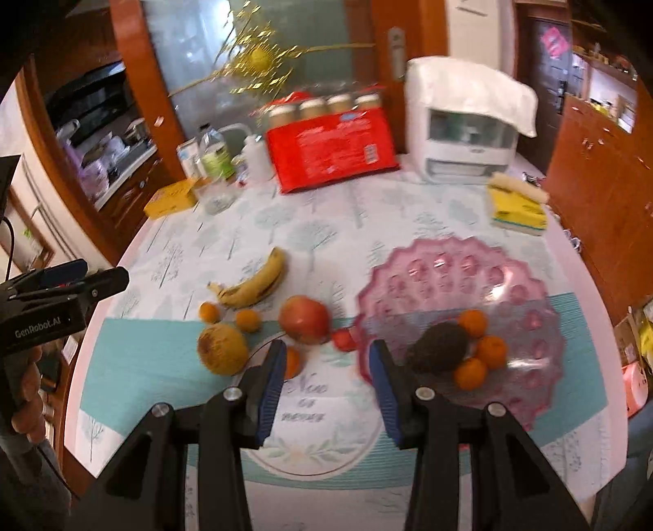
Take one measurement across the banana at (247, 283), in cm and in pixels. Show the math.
Actual span ≈ 12.5 cm
Edge pixels: (218, 300), (286, 263)
Span in the image = √((286 − 218)² + (300 − 263)²) = 77 px
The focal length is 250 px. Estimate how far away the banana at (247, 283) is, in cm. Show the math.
Distance = focal length × actual span / span in the image = 250 × 12.5 / 77 = 40.6 cm
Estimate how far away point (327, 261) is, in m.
0.415
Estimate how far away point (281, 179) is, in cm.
52.4
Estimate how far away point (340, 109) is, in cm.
46.4
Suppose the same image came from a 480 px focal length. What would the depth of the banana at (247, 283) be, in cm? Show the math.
Distance = focal length × actual span / span in the image = 480 × 12.5 / 77 = 77.9 cm
